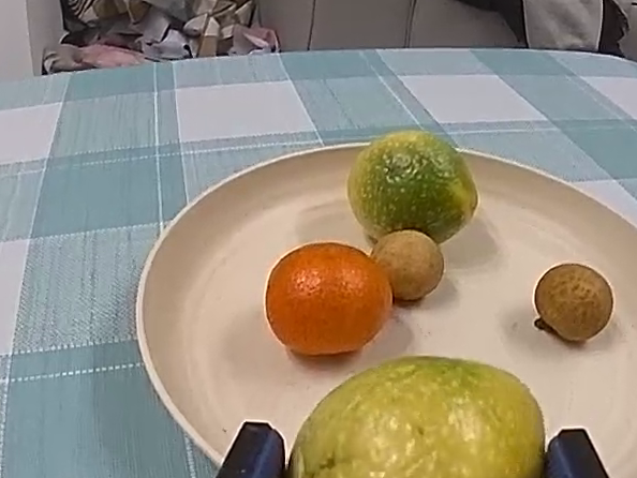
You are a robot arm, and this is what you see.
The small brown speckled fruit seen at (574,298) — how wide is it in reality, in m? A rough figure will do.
0.03 m
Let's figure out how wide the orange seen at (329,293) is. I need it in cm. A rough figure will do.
4 cm
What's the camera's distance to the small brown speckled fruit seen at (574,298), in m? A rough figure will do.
0.25 m
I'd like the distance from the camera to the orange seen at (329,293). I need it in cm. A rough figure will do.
22 cm
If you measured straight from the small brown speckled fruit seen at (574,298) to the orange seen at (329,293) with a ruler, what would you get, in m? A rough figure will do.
0.09 m
